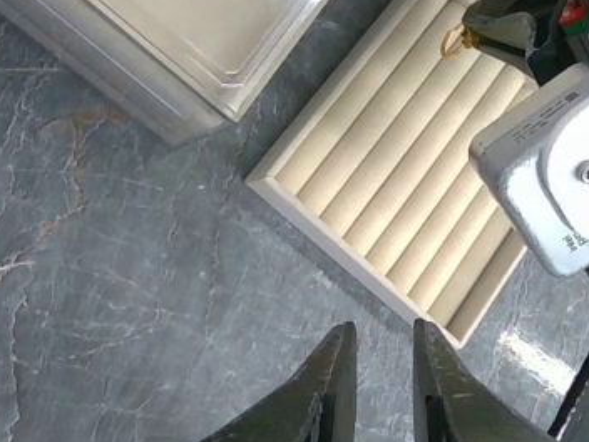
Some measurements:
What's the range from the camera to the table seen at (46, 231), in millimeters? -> 285mm
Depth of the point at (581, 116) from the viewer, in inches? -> 5.6in
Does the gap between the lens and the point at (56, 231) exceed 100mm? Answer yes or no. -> yes
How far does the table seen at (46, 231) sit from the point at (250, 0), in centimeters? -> 12.5cm
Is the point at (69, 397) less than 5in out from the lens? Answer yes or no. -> no
